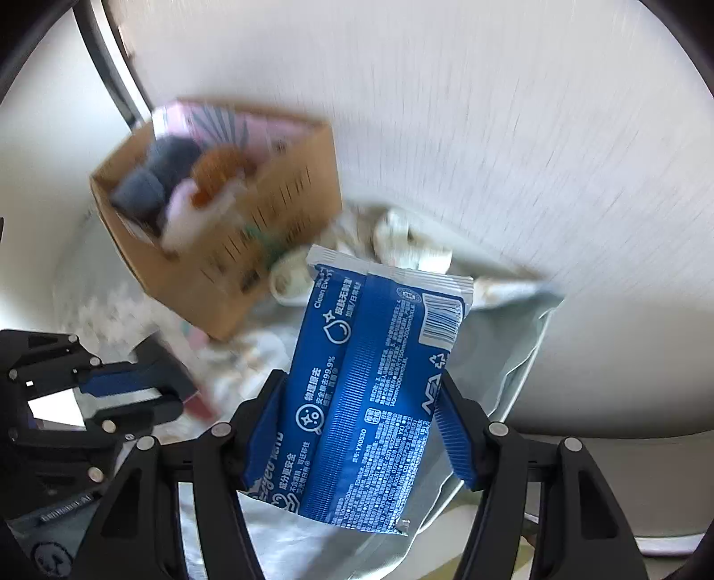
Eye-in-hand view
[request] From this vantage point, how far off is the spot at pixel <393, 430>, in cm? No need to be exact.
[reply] 9 cm
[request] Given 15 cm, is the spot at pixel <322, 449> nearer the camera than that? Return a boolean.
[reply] true
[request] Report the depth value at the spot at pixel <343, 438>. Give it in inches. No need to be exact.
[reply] 4 in
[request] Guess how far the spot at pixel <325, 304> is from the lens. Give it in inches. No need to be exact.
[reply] 4 in
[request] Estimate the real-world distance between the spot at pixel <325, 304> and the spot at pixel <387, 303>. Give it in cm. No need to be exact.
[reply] 2 cm
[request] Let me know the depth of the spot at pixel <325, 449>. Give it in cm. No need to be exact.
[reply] 9 cm
